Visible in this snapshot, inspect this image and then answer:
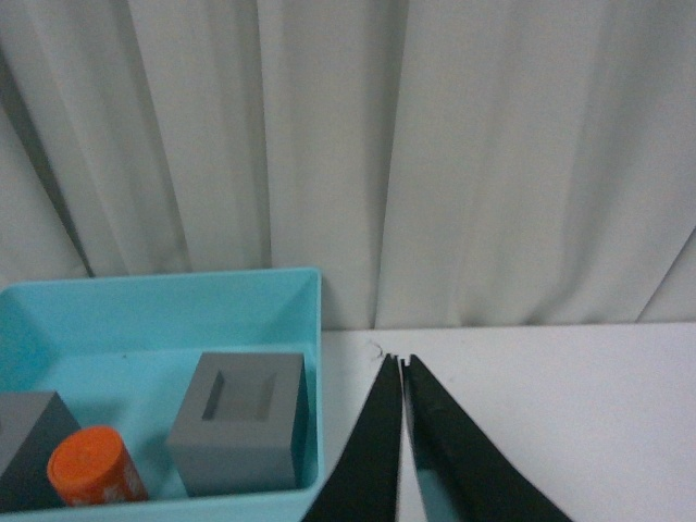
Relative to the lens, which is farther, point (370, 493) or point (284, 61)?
point (284, 61)

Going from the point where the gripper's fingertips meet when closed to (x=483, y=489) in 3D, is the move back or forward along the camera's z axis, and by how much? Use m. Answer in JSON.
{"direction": "back", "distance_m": 0.039}

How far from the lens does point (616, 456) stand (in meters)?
0.39

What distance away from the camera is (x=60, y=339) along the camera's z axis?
1.578 ft

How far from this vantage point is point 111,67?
339 mm

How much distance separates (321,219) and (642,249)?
335 millimetres

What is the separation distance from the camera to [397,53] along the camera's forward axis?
0.34m

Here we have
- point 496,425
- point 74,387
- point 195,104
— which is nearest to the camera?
point 195,104

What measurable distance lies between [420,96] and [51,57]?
10.95 inches

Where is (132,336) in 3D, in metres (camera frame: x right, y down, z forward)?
(-0.244, 0.079, 0.485)

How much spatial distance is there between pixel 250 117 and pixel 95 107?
0.12 metres

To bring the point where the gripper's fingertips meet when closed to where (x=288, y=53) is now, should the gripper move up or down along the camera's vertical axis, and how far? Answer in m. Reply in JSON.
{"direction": "up", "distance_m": 0.184}

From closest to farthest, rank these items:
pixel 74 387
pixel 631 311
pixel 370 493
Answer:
pixel 370 493 < pixel 74 387 < pixel 631 311

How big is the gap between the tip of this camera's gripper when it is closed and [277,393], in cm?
26.5

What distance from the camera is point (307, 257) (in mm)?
454

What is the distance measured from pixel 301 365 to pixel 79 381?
271 mm

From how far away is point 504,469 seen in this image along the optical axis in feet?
0.21

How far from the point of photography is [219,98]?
0.35 m

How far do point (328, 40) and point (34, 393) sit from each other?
36.4 centimetres

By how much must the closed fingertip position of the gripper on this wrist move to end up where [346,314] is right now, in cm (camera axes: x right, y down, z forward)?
(-1.1, 3.5, 41.2)

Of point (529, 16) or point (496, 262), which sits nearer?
point (529, 16)

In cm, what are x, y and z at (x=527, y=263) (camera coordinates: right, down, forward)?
(19.6, -0.3, 47.2)

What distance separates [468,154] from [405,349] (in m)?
0.23

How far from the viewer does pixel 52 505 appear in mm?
335

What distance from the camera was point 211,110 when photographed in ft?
1.16

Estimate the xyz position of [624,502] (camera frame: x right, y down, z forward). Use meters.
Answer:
(0.229, 0.197, 0.356)

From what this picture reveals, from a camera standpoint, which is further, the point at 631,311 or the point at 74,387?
the point at 631,311
